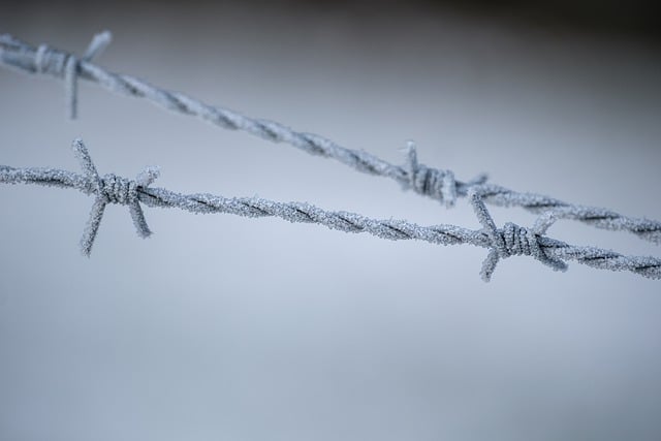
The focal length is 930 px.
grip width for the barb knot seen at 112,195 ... 2.0cm
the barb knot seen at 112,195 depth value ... 26.0cm
